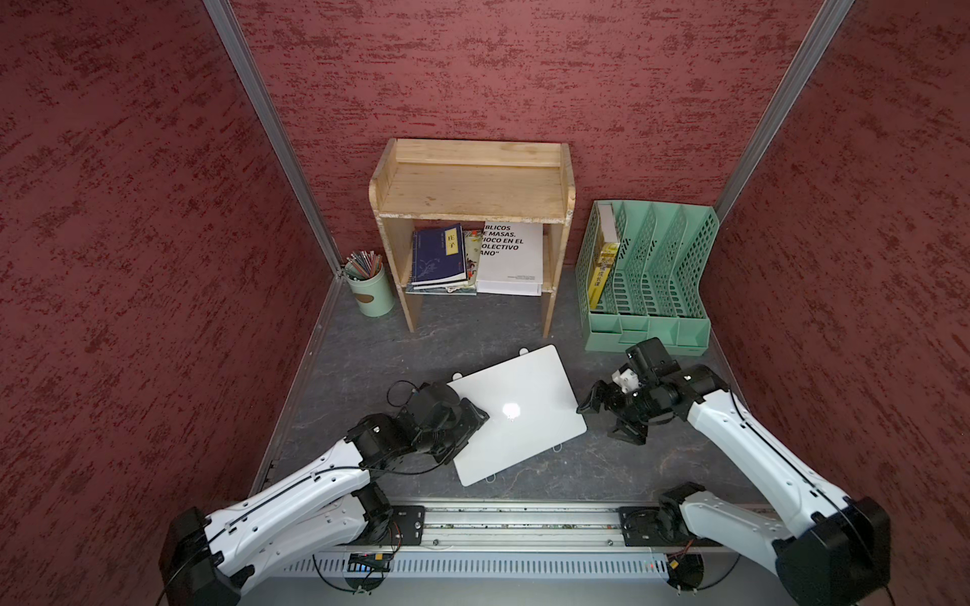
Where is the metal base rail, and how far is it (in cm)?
(405, 540), 73.8 cm
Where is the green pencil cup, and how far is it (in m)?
(378, 301), 1.063 m
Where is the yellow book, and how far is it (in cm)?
(596, 294), 106.1 cm
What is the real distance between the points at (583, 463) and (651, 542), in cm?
19.0
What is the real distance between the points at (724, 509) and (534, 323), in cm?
62.1
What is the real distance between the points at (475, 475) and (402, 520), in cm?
17.3
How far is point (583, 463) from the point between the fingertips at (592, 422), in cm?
13.4
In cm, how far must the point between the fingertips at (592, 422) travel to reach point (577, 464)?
13.7
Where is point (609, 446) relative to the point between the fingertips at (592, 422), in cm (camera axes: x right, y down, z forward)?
6.3, 8.5, 9.2
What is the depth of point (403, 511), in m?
0.768
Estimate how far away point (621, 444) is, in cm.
87.0
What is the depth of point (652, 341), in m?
0.649
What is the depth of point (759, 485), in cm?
47.1
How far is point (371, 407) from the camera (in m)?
0.933
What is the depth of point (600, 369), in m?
0.992
